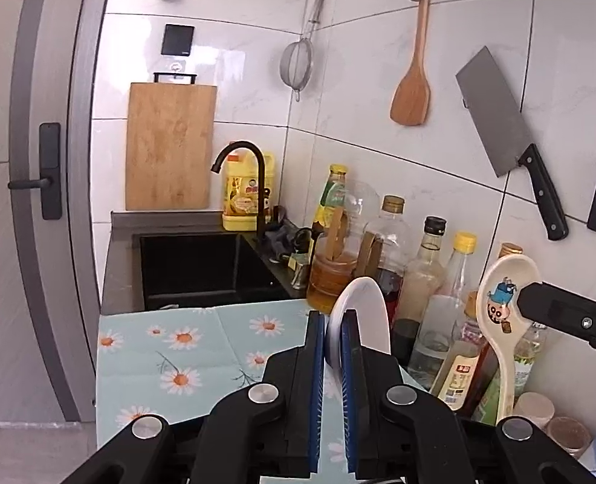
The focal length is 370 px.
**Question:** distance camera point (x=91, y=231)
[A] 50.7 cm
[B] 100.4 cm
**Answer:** [B] 100.4 cm

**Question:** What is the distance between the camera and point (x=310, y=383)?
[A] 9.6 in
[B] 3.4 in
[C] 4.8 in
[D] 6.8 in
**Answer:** [B] 3.4 in

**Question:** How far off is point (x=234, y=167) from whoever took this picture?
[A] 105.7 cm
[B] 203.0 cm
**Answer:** [A] 105.7 cm

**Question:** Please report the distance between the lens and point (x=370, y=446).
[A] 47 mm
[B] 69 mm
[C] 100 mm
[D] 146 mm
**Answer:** [B] 69 mm

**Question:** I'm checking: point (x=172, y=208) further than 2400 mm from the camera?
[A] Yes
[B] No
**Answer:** [B] No

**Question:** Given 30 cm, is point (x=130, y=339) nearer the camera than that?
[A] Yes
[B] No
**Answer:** [B] No

